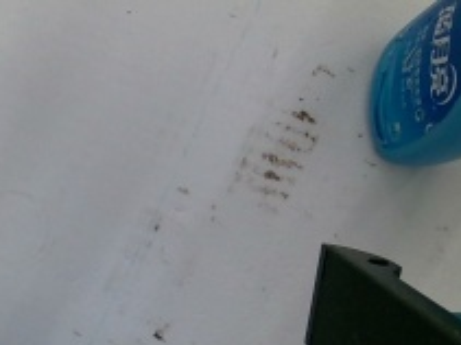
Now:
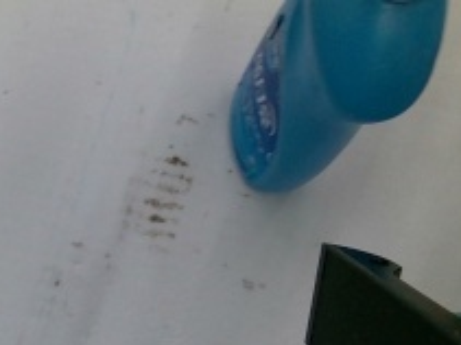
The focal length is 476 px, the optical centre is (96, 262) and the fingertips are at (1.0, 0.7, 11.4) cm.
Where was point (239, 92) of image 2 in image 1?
[395, 49]
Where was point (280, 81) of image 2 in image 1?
out of view
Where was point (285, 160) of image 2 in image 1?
[447, 133]
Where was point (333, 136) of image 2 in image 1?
out of view
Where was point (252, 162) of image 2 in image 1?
[396, 130]
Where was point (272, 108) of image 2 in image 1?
[454, 72]
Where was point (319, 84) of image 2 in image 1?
out of view
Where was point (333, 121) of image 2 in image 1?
out of view
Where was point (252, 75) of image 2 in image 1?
[429, 31]
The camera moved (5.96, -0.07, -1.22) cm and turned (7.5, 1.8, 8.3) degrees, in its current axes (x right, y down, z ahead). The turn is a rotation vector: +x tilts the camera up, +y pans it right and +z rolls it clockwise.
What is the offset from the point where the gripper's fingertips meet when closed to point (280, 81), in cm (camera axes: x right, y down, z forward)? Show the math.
Match in image 1: out of view, so can't triangulate
Depth by eye ≈ 24.5 cm
Right of the camera ≈ 9.6 cm
Down from the camera ≈ -9.4 cm
Offset = (right, down, depth) - fingertips = (9.6, -9.4, 24.5) - (1.0, 0.7, 11.4) = (8.6, -10.1, 13.1) cm
Would the fingertips close on that exact spot? no
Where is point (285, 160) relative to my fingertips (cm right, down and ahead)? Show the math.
Match in image 1: (447, 133)
Lens distortion: small
Without the rotation = (447, 133) rotated by (-7.5, -1.8, -8.3) degrees = (397, 155)
Shift in x = 397 - 285 = 112 px
Pixels from centre = 397 - 96 = 301 px
Depth = (focal length · move right - pixels from centre · move ahead) / shift = (476 · 5.96 - 301 · (-1.22)) / 112 = (2836.96 - (-367.22)) / 112 = 3204.18 / 112 = 28.6 cm
Right of the camera = (x - centre x) · depth / focal length = (285 - 96) · 28.6 / 476 = 11.4 cm
Down from the camera = (y - centre y) · depth / focal length = (160 - 262) · 28.6 / 476 = -6.1 cm
Offset = (right, down, depth) - fingertips = (11.4, -6.1, 28.6) - (1.0, 0.7, 11.4) = (10.4, -6.8, 17.2) cm
Would the fingertips close on that exact spot? no
